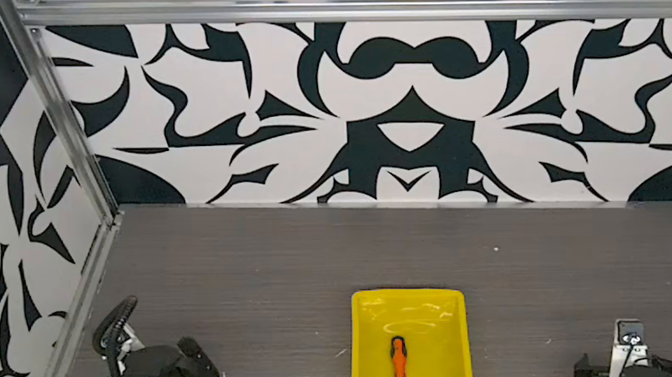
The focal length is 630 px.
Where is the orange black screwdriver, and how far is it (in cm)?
(398, 347), 100.1 cm
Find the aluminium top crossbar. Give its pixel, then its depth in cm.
(184, 7), 95.5 cm
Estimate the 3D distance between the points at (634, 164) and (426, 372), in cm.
58.9
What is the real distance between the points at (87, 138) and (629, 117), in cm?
98.1
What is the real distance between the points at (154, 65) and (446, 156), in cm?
53.2
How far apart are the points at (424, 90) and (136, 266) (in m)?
0.638
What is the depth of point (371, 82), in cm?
108.0
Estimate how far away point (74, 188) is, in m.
1.191
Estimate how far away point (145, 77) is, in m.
1.063
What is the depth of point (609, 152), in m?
1.192
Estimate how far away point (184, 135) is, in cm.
115.0
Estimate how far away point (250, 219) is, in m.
1.237
